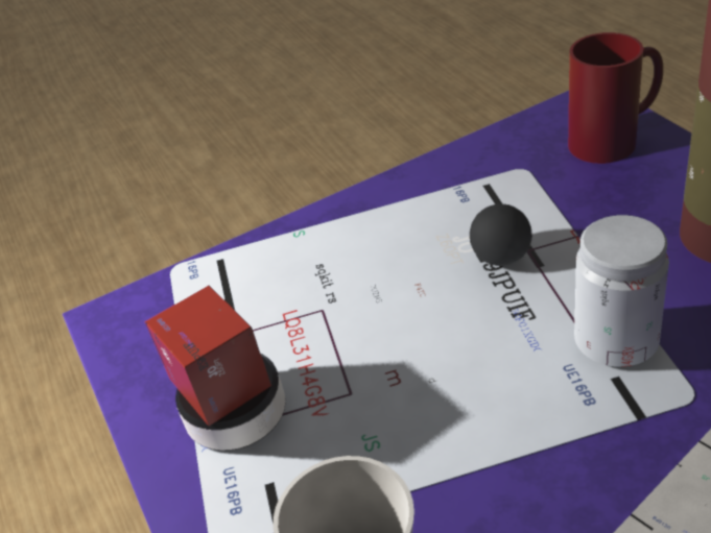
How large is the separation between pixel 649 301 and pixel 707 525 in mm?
161

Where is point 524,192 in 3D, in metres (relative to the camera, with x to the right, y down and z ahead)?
(0.171, -0.075, 0.882)

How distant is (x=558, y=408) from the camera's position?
2.212 ft

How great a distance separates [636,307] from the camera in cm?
64.5

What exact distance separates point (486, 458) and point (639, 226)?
20.8cm

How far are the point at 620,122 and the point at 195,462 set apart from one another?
20.64 inches

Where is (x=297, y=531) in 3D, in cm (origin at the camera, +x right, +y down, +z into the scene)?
(-3.7, 17.0, 55.6)

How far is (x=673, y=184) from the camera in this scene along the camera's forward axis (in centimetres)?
85.9

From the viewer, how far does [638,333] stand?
66.4 cm

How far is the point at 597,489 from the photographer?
61.7 cm

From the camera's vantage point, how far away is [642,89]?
7.867 ft

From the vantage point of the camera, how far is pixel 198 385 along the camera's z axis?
2.099 feet

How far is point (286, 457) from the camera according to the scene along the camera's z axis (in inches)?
26.69

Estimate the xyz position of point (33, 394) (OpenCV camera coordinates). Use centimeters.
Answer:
(-69.0, 27.5, 186.5)

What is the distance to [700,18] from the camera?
264.0 centimetres
